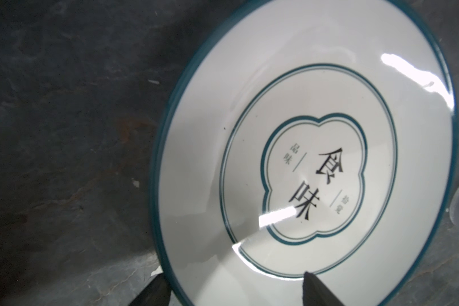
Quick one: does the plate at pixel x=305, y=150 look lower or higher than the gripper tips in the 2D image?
higher

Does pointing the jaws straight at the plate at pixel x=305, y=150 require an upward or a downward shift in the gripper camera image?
up

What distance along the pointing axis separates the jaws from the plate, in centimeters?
about 5.1 cm

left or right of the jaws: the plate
right

